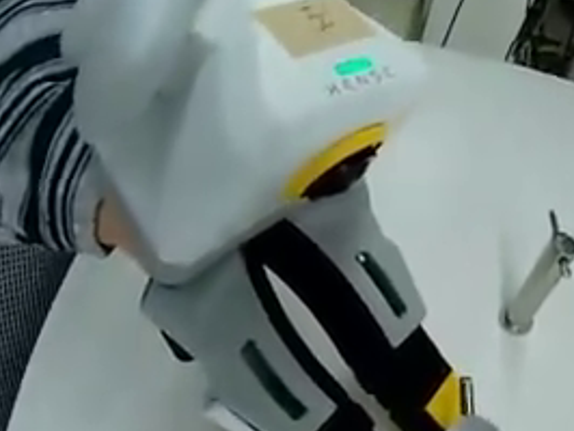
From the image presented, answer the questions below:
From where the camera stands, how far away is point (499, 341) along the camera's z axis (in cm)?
20.1

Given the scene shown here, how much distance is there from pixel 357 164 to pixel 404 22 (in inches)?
107.99

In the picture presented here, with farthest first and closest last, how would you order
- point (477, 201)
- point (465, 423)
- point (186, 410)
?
point (477, 201)
point (186, 410)
point (465, 423)

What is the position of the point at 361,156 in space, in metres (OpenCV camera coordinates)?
(0.016, -0.013, 0.100)

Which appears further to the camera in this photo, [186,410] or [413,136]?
[413,136]

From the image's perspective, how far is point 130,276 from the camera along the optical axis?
9.50 inches

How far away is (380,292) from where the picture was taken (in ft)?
0.499

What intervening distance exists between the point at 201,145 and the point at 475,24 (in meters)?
2.044

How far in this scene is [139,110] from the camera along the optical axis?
8.5 centimetres

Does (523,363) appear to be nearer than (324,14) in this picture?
No

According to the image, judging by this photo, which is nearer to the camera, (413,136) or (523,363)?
(523,363)

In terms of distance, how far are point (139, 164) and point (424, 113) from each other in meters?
0.300

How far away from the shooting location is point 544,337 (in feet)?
0.662

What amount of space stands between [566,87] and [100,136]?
485mm

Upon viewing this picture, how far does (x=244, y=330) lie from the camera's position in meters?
0.127

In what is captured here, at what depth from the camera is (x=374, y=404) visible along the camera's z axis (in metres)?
0.182

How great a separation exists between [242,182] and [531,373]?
18.0 centimetres

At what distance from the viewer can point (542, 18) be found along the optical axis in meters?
2.032

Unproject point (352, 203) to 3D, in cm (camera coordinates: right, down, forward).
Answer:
(2.2, -0.4, 15.7)

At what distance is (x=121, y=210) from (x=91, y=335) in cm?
13.6

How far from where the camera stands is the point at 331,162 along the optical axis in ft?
0.305

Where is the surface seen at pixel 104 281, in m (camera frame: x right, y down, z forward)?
(-0.104, 0.029, 0.241)

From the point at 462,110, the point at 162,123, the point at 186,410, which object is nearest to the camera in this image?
the point at 162,123
